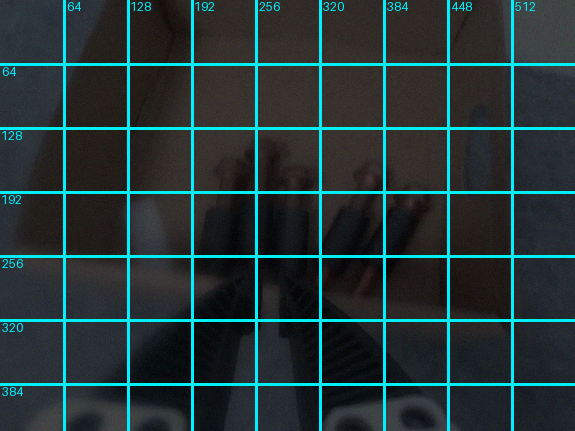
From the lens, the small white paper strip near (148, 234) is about 22.5 cm away.
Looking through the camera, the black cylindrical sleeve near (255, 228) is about 21.0 cm away.
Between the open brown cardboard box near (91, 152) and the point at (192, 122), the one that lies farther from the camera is the point at (192, 122).
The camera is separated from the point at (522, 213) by 23.0 cm.
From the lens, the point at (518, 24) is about 24.8 cm away.
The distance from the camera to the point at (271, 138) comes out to 24.7 cm.
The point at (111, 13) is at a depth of 20.7 cm.
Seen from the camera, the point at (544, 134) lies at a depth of 24.8 cm.
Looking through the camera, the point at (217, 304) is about 11.2 cm away.
